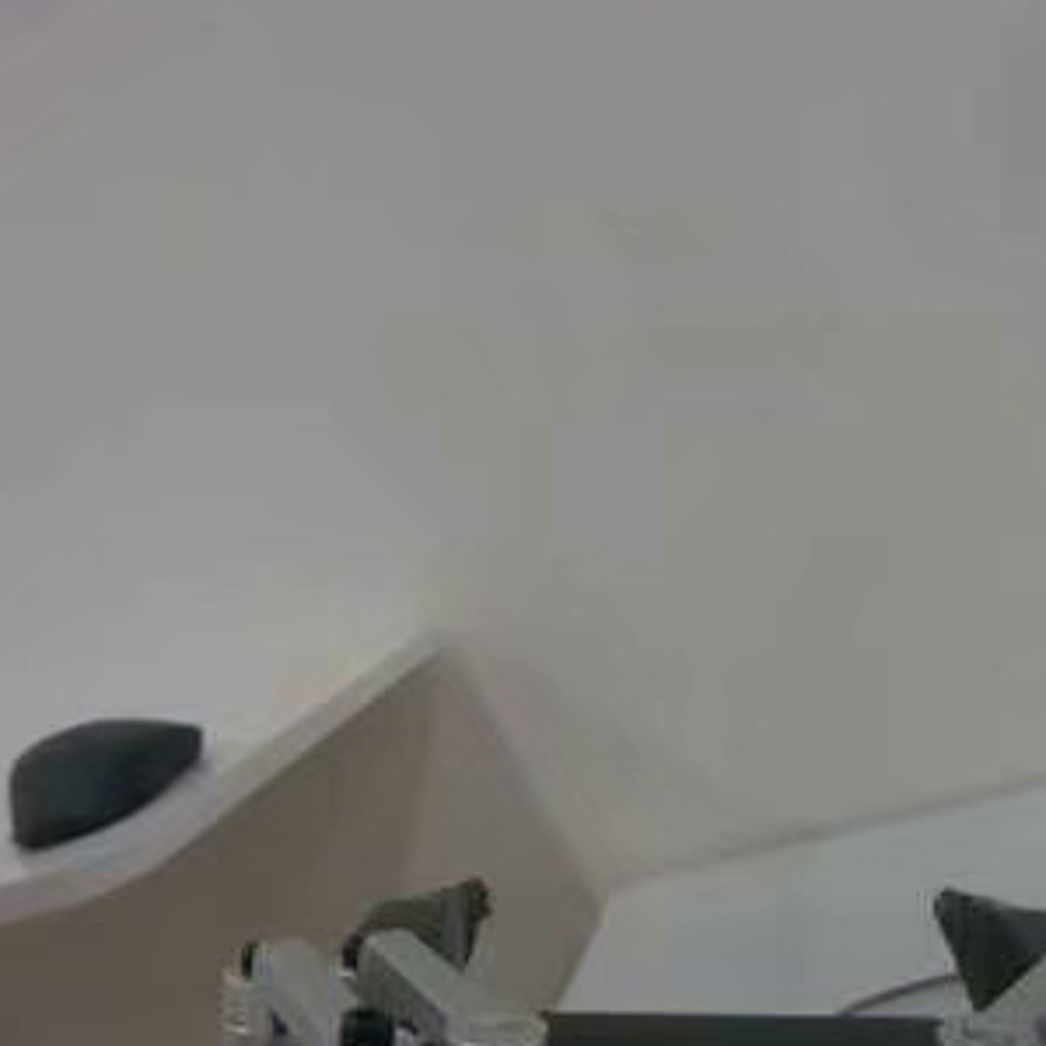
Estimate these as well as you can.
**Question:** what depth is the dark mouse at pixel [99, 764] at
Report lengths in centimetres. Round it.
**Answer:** ~52 cm

